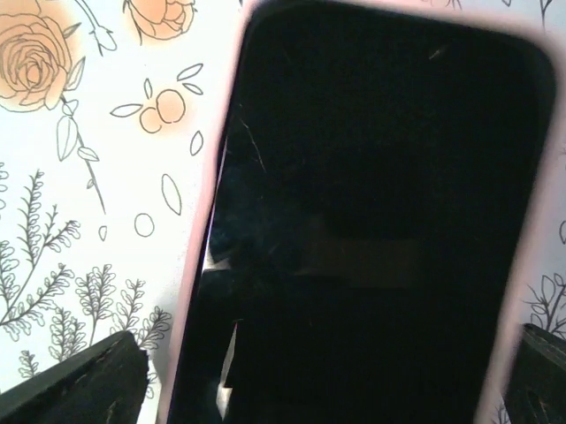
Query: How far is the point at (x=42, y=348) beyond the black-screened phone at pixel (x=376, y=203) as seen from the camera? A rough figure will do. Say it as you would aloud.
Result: two centimetres
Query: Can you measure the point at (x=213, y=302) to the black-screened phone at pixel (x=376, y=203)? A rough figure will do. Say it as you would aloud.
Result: five centimetres
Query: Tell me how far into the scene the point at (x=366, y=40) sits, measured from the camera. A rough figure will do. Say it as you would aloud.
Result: nine centimetres
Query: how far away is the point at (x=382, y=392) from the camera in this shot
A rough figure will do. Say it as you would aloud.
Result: nine centimetres
